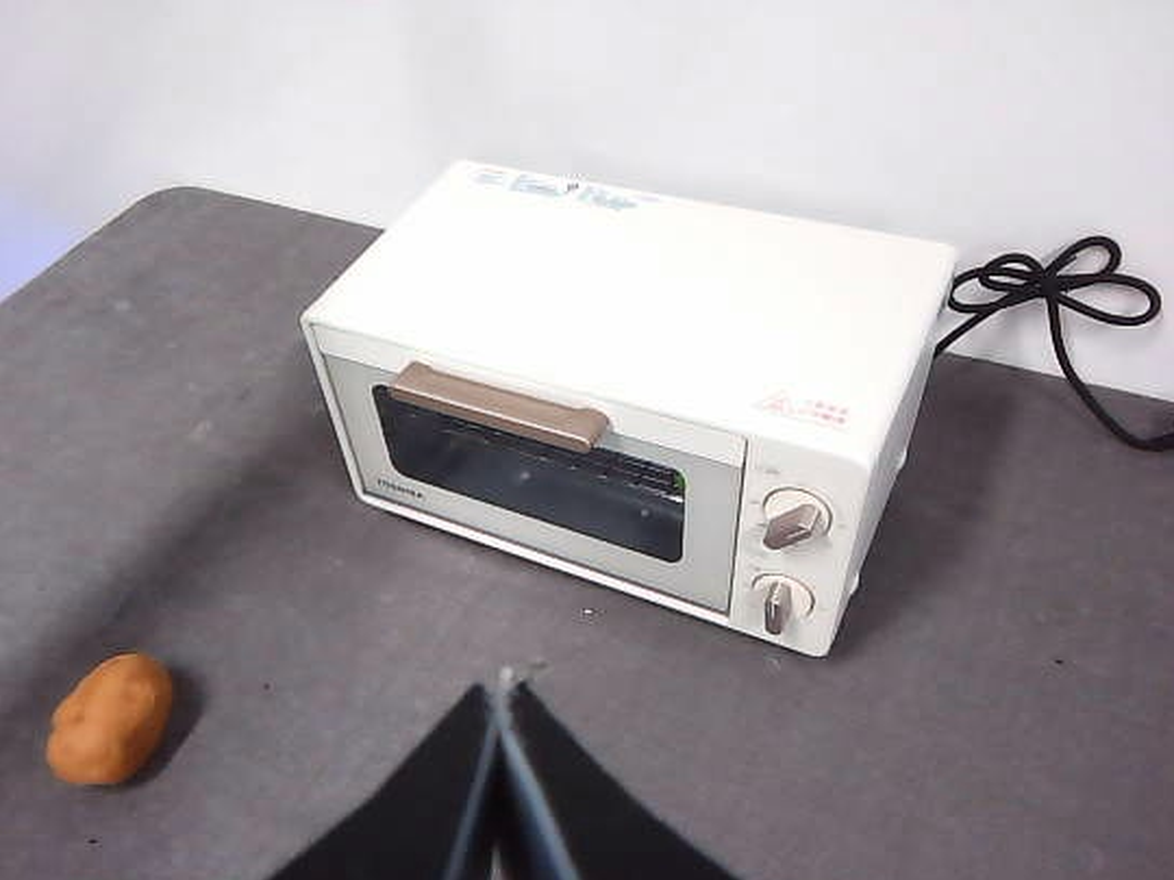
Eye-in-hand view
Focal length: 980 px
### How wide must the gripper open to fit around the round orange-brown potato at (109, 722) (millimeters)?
63 mm.

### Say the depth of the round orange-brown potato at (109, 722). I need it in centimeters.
61.1 cm.

